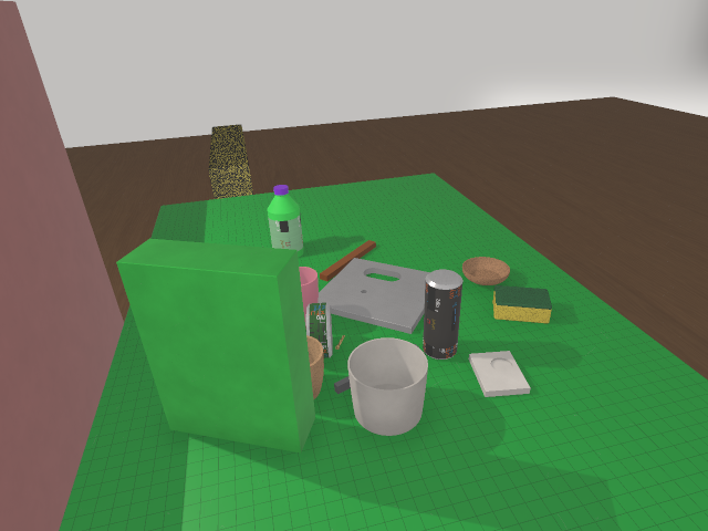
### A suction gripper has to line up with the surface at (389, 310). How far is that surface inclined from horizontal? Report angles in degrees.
0°

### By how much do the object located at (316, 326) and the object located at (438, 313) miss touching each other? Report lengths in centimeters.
14.2 cm

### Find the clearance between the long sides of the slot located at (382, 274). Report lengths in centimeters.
3.8 cm

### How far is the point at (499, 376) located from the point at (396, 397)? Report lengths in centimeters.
19.0 cm

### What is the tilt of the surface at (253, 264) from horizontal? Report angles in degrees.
0°

